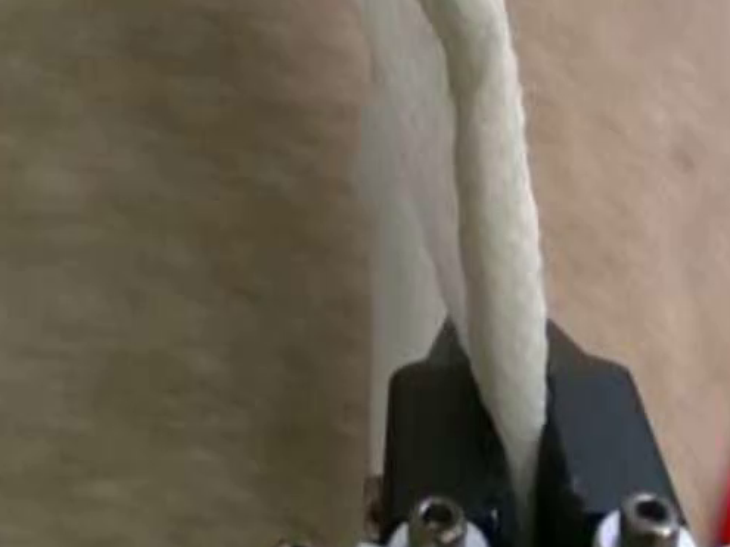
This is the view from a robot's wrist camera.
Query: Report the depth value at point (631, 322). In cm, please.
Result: About 29.2 cm
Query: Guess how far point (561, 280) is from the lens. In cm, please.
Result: About 25.2 cm
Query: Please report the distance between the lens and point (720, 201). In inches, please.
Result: About 15.8 in
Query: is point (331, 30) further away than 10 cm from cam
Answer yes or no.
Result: Yes
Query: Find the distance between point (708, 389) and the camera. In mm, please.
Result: About 359 mm
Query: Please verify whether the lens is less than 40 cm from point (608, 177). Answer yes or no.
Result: Yes
